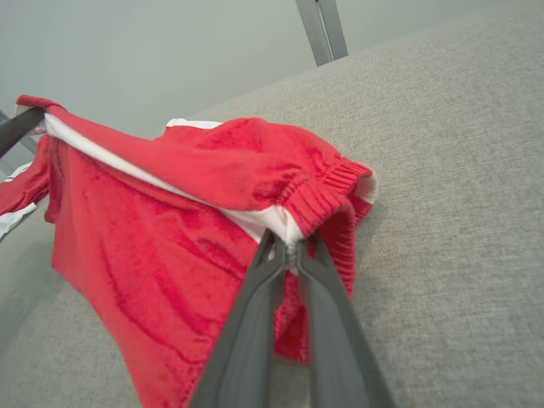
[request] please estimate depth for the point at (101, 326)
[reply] 172 millimetres from the camera.
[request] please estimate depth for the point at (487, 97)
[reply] 167 millimetres from the camera.
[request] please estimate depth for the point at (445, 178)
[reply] 141 millimetres from the camera.
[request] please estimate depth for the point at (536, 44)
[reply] 184 millimetres from the camera.
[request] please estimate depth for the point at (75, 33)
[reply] 609 millimetres from the camera.
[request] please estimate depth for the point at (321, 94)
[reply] 257 millimetres from the camera.
